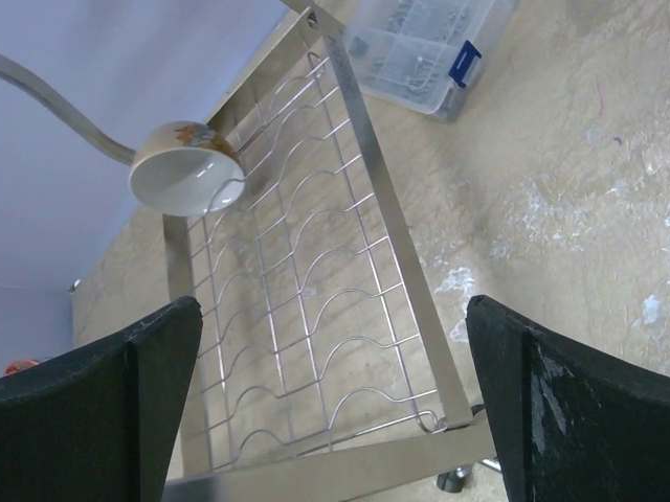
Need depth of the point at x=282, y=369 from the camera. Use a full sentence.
Measured from the camera, the point at x=282, y=369 is 45.7 cm away.
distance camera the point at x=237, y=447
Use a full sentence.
Seen from the camera, the point at x=237, y=447 lies at a depth of 48.3 cm.
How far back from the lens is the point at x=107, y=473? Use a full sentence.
The point at x=107, y=473 appears at a camera distance of 8.9 cm.
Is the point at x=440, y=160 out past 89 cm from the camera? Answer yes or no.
No.
